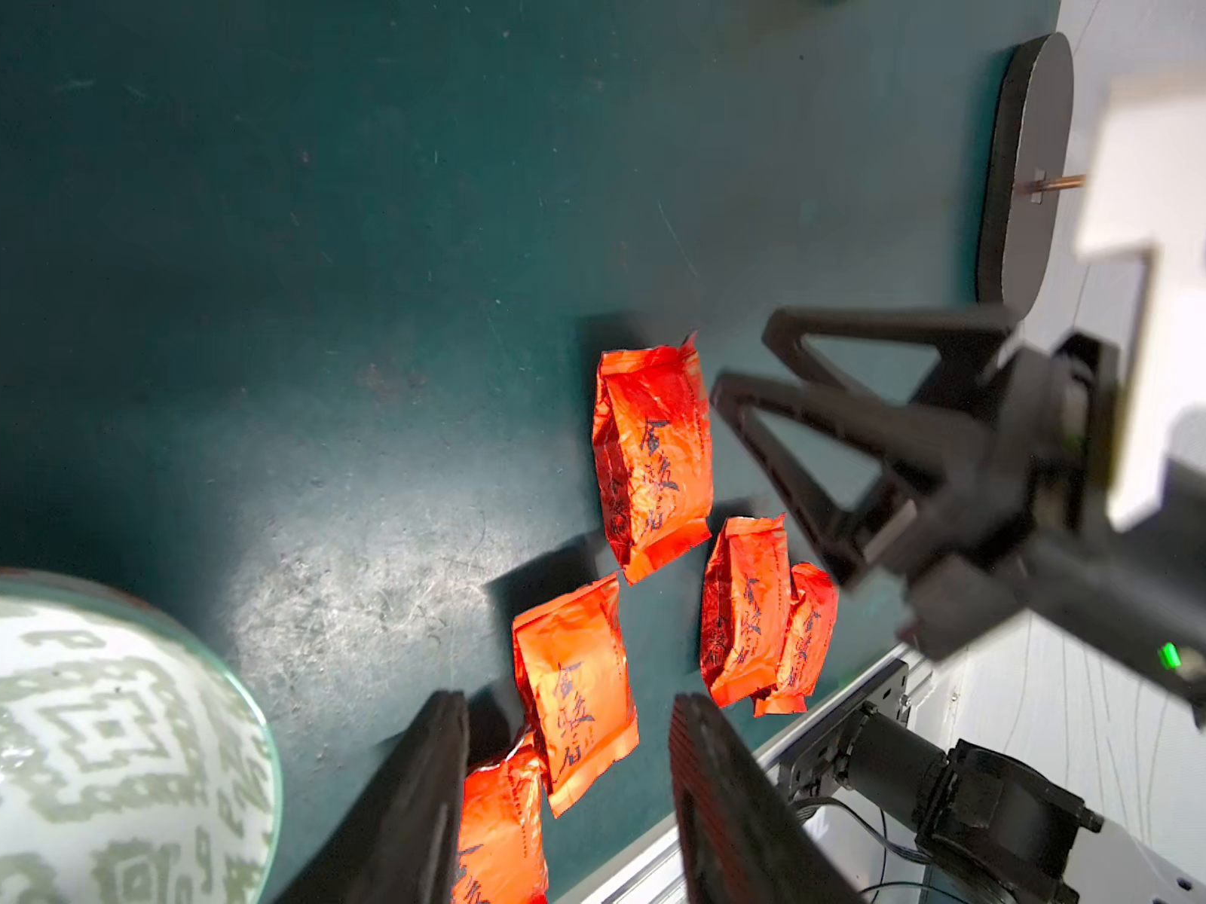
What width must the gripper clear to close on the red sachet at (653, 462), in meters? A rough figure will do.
About 0.05 m
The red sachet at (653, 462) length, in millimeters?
About 92 mm
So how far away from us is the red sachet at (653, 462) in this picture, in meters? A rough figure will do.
About 0.20 m
